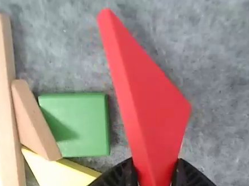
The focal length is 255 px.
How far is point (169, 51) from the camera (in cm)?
14.3
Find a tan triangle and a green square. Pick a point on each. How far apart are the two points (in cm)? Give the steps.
Tan triangle: at (31, 121), depth ≈ 13.4 cm
Green square: at (77, 124), depth ≈ 14.2 cm
Gap across the image ≈ 2.1 cm
Depth gap = 14.2 - 13.4 = 0.8 cm
Straight-line distance = √(gap across the image² + depth gap²) = √(2.1² + 0.8²) = 2.2 cm
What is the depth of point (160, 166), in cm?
12.1
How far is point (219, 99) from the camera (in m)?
0.152
